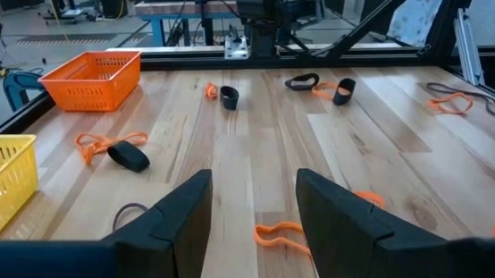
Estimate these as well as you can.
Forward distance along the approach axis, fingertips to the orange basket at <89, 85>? 32.8 cm
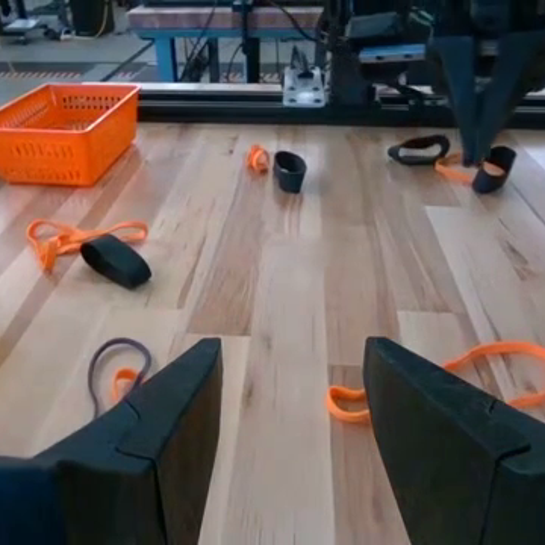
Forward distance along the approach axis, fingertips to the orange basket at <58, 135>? 33.9 cm
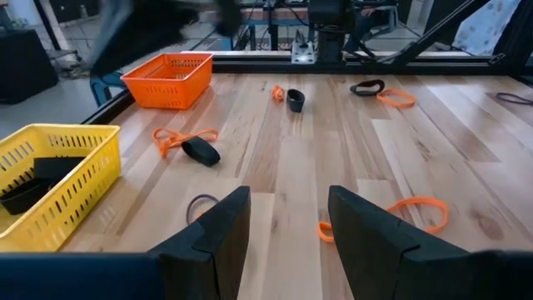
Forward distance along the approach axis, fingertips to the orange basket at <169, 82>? 34.1 cm
